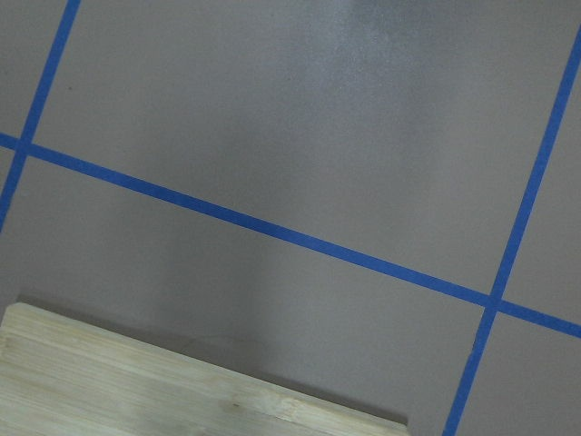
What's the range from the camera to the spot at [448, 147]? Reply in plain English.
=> The depth of the spot at [448, 147] is 13.4 inches.
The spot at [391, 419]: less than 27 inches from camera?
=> yes
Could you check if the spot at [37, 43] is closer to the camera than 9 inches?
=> no
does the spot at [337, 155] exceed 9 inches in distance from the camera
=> yes
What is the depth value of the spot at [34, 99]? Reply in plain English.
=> Seen from the camera, the spot at [34, 99] lies at a depth of 13.3 inches.
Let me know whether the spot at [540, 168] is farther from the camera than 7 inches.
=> yes
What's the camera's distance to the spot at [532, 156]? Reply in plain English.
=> The distance from the camera to the spot at [532, 156] comes out to 13.4 inches.
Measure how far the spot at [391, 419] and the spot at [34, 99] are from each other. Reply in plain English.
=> As the crow flies, the spot at [391, 419] to the spot at [34, 99] is 15.2 inches.
